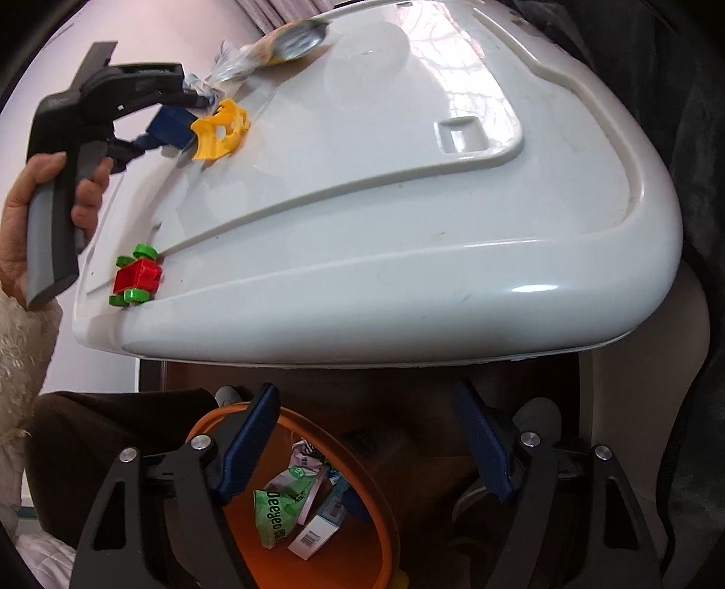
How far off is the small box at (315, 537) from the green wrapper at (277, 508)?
0.062 m
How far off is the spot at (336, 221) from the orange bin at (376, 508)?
0.176 m
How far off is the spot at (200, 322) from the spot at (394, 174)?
0.120 m
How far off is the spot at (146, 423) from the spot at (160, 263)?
0.341 m
